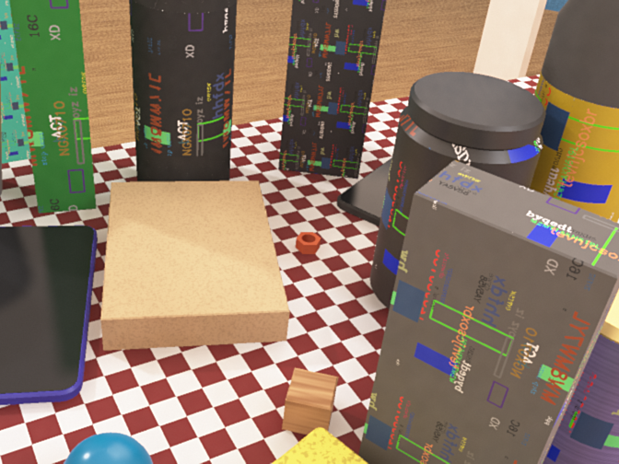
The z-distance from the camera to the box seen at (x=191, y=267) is 464 millimetres.
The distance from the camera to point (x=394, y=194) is 446 millimetres.
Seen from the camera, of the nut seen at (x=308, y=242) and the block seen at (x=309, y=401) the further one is the nut.
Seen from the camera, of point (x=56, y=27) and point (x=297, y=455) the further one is point (x=56, y=27).
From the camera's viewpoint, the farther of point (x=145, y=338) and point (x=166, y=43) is point (x=166, y=43).
